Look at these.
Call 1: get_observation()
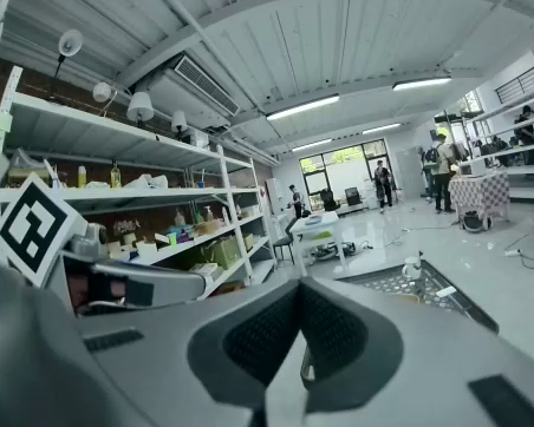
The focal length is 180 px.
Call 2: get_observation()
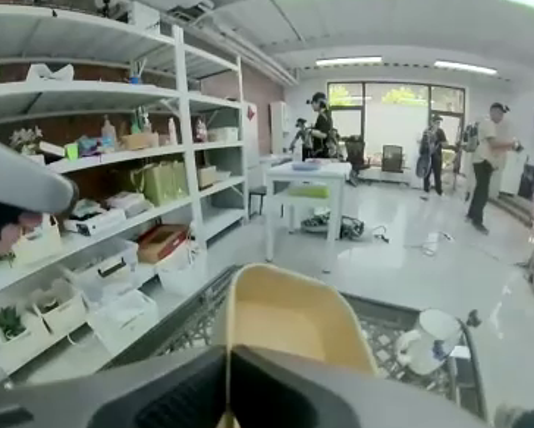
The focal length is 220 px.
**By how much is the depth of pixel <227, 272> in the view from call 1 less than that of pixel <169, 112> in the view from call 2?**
0.37 meters

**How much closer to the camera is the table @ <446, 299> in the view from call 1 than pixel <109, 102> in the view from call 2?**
0.80 meters

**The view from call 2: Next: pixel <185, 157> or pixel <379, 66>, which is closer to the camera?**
pixel <185, 157>

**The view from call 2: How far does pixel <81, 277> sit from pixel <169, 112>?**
approximately 1.94 meters

